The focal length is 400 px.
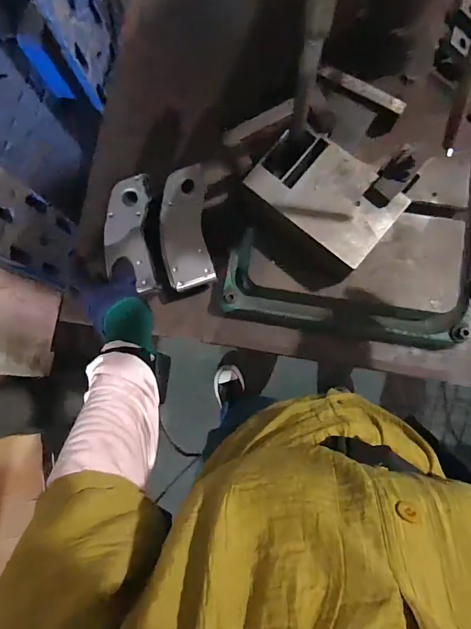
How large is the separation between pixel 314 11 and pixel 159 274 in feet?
1.309

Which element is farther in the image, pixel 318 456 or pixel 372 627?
pixel 318 456

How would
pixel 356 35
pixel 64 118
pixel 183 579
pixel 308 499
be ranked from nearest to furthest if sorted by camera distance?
1. pixel 183 579
2. pixel 308 499
3. pixel 356 35
4. pixel 64 118

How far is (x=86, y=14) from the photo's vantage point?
773 mm

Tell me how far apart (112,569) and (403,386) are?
1.251m

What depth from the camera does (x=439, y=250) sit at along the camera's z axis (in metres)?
0.560

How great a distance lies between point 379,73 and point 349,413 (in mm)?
495

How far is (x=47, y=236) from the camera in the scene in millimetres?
813

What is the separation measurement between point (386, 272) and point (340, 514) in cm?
41.8

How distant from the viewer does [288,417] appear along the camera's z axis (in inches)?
17.30

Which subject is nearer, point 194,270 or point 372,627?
point 372,627

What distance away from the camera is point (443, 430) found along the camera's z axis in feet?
4.218

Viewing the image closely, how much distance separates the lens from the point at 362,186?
0.501m

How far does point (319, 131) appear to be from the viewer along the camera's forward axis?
1.691ft

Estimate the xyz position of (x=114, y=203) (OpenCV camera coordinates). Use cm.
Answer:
(-17.5, -16.1, 57.4)

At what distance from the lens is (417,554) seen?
0.207 meters

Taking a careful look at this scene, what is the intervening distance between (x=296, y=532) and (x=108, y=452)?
0.741ft

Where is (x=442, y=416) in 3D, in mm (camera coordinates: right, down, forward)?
(670, 329, 1278)

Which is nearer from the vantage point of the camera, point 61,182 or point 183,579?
point 183,579

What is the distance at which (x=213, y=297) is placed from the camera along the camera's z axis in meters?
0.637

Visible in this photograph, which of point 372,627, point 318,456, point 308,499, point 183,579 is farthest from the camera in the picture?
point 318,456

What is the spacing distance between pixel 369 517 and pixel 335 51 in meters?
0.602

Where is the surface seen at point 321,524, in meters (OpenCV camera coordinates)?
(0.047, 0.115, 0.217)
